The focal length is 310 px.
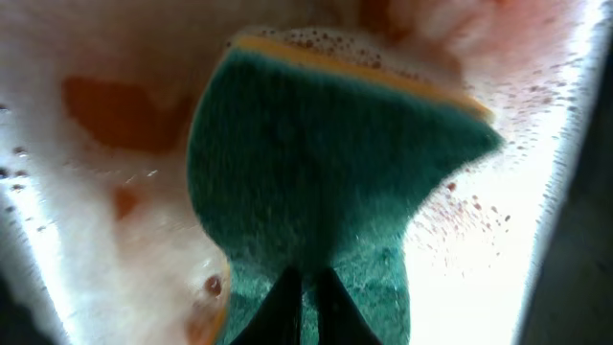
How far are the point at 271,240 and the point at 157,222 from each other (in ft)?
0.120

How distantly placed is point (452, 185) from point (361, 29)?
0.185 ft

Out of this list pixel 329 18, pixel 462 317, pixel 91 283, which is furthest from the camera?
pixel 462 317

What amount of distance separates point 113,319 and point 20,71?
0.083 meters

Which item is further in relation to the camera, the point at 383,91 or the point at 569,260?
the point at 569,260

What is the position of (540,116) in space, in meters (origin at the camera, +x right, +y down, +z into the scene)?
(0.073, -0.018, 0.098)

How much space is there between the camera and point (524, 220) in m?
0.109

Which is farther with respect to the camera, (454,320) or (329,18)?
(454,320)

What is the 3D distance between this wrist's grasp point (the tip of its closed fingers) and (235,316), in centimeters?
3.4

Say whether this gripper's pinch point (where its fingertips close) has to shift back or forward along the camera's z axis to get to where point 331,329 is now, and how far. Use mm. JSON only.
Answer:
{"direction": "back", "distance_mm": 34}

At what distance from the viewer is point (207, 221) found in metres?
0.096

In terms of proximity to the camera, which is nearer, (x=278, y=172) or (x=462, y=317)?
(x=278, y=172)

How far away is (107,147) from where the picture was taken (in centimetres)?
8.7

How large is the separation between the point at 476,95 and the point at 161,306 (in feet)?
0.412

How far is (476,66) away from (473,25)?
0.45 inches

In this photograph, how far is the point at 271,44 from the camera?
8.1cm

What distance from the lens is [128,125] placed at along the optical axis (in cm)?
8.6

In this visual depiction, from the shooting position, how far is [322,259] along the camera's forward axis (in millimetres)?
98

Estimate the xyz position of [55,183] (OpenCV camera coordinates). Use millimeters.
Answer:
(-74, 3, 89)

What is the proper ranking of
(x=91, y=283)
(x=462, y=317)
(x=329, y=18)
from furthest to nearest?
1. (x=462, y=317)
2. (x=91, y=283)
3. (x=329, y=18)

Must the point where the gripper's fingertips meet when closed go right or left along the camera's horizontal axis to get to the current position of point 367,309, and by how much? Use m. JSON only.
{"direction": "right", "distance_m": 0.021}

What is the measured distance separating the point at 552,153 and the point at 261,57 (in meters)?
0.097

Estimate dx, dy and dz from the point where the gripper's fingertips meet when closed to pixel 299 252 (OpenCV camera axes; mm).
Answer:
(-2, -9, 1)

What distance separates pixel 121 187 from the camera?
0.092 meters

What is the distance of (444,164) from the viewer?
3.76 inches

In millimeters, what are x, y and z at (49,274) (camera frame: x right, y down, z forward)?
(-84, 33, 99)

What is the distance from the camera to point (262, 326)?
0.197ft
